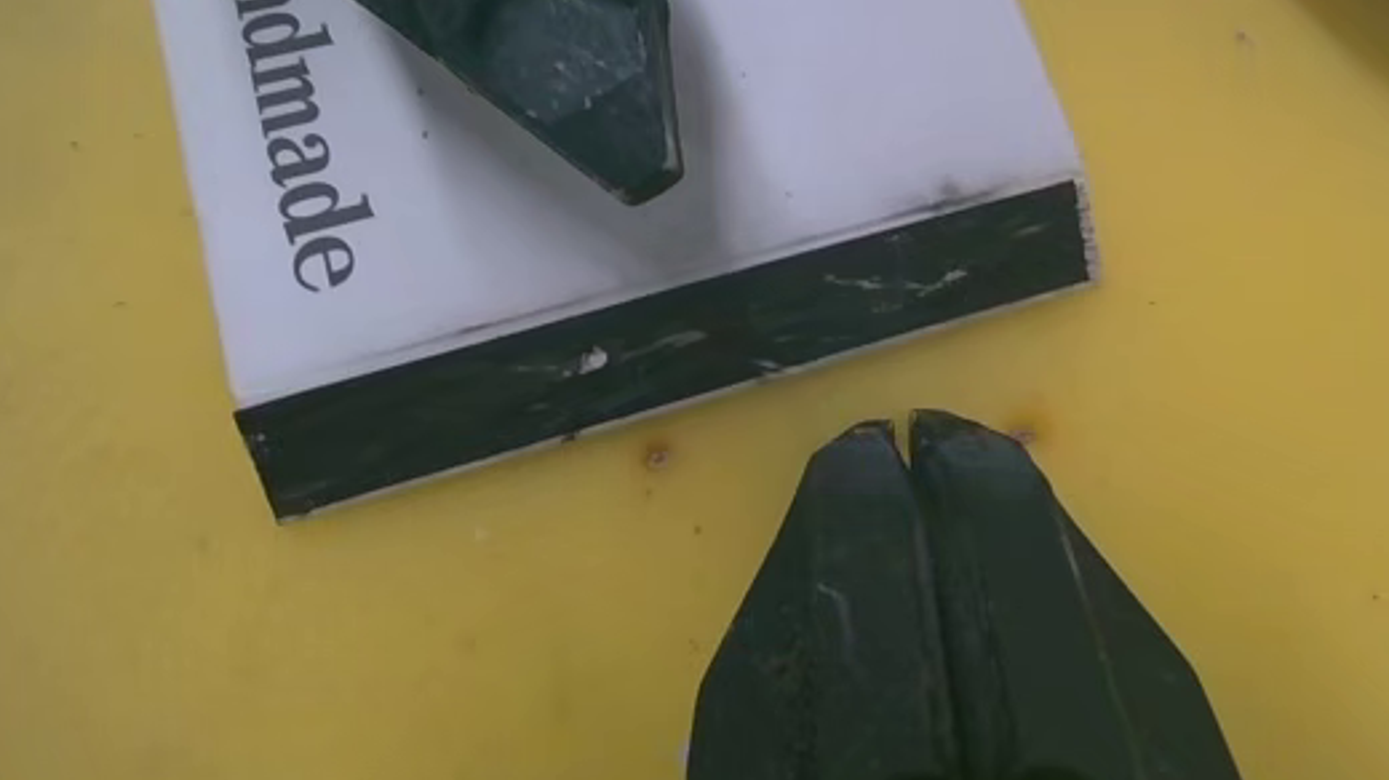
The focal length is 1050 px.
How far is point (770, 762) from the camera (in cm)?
6.1
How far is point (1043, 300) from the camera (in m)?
0.112
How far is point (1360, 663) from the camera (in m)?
0.097
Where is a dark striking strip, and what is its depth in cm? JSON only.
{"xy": [546, 383], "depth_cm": 10.1}
